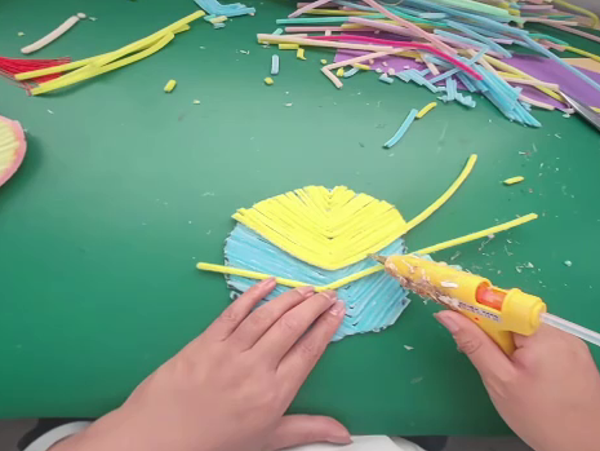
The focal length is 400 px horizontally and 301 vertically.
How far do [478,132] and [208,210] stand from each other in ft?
0.92

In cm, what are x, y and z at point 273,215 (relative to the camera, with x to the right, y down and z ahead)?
(-2.0, -1.1, 32.7)

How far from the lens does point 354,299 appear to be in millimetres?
324

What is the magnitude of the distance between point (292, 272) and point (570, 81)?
1.446ft

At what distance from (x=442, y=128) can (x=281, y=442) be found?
1.140ft

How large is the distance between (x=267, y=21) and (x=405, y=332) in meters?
0.41

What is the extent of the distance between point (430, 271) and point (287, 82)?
260mm

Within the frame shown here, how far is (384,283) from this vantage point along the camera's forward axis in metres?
0.33

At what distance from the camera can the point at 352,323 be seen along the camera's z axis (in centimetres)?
32.0

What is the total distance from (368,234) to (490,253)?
0.379 feet

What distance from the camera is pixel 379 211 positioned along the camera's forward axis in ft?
1.11

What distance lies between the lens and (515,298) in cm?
23.6

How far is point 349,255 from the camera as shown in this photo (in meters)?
0.33

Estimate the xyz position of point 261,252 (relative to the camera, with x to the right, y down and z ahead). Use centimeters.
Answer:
(-2.8, 2.5, 32.1)

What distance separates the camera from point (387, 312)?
0.32m

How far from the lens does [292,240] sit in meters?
0.32

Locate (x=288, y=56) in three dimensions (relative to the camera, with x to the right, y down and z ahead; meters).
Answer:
(-0.012, -0.224, 0.374)

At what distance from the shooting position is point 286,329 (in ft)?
0.91
